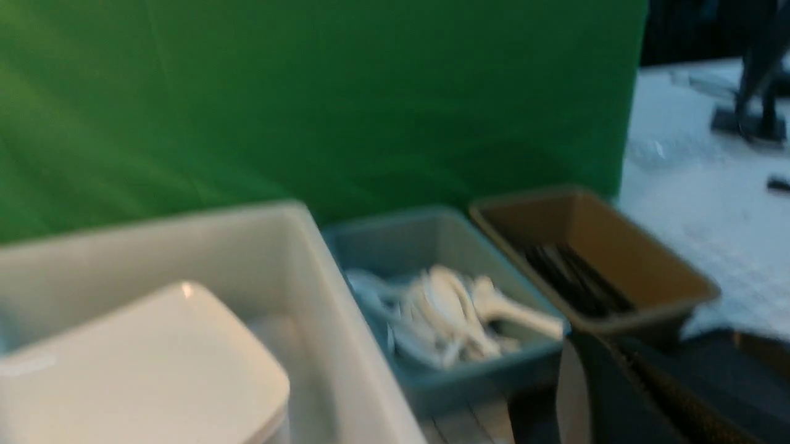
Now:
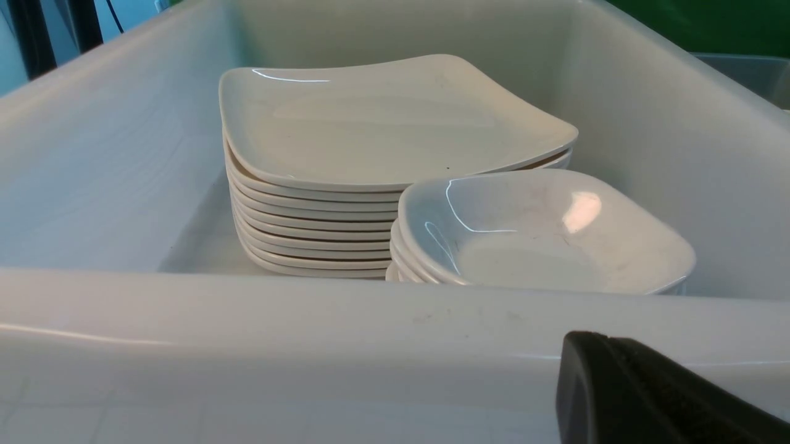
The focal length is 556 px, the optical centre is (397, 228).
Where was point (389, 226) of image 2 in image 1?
out of view
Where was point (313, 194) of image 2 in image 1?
out of view
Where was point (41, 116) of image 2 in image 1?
out of view
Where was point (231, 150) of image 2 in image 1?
out of view
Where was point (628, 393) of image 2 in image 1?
on the gripper
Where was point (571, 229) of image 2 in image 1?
out of view
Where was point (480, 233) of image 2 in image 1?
out of view
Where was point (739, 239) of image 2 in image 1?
out of view
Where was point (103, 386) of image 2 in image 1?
out of view
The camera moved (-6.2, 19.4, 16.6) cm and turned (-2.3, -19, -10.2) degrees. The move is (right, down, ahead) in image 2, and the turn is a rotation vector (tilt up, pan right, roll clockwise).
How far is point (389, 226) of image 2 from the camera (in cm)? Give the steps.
Match in image 1: out of view, so can't triangulate
Depth by eye ~ 35.4 cm
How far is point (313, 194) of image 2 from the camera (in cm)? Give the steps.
Match in image 1: out of view, so can't triangulate
Depth by eye ~ 34.0 cm
